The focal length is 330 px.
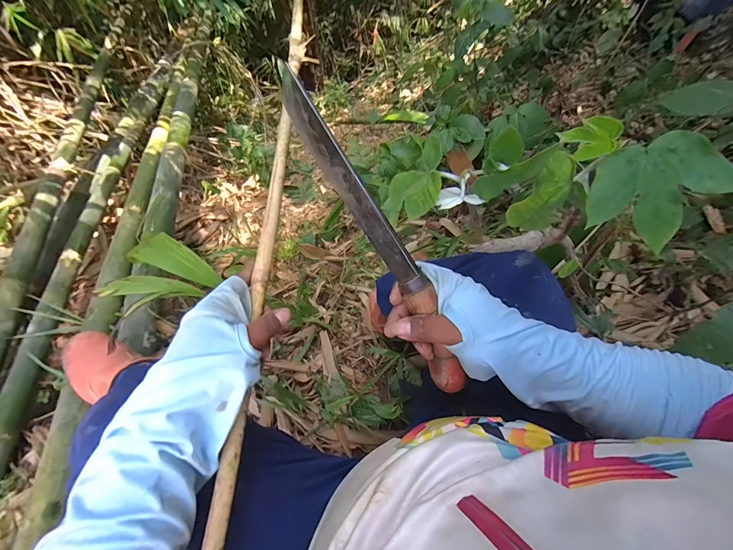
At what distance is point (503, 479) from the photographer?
0.732 ft

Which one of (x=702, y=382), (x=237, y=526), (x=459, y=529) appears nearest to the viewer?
(x=459, y=529)

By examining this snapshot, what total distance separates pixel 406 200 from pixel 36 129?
8.326 ft

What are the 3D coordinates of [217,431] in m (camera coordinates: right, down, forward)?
(-0.118, 0.124, 0.259)

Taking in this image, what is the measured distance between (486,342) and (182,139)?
164.8 centimetres

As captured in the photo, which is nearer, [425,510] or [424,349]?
[425,510]

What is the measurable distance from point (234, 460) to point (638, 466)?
0.283m

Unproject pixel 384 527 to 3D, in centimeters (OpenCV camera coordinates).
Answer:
(1.3, 17.9, 23.1)

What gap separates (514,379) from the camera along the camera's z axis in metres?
0.306

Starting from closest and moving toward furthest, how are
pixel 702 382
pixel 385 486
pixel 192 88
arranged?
pixel 385 486 → pixel 702 382 → pixel 192 88

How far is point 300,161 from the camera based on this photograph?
2.463 m

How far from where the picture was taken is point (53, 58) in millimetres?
1952

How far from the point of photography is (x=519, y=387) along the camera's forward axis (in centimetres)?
31.2

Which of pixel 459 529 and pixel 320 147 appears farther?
pixel 320 147

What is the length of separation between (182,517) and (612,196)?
0.368 metres

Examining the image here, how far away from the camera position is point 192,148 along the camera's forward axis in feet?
7.989

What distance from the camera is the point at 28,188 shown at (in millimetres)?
1610

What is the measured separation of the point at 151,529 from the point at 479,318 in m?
0.279

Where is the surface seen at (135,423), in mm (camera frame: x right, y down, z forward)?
(-156, 100, 221)

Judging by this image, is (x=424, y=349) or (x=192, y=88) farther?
(x=192, y=88)

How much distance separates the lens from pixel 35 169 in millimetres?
1896

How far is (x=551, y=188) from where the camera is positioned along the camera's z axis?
218mm

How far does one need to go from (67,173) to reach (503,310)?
5.320 feet
